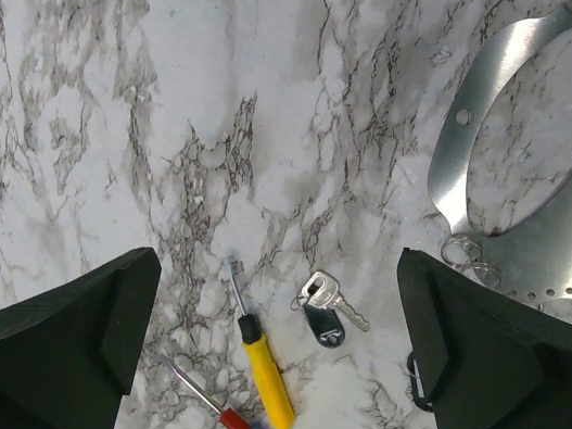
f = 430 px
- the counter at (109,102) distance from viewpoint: 331 millimeters
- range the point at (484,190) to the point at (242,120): 159 millimeters
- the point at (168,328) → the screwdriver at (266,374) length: 104 millimeters
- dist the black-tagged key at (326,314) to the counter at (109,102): 231 millimeters
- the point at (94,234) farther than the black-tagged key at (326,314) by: 80 millimeters
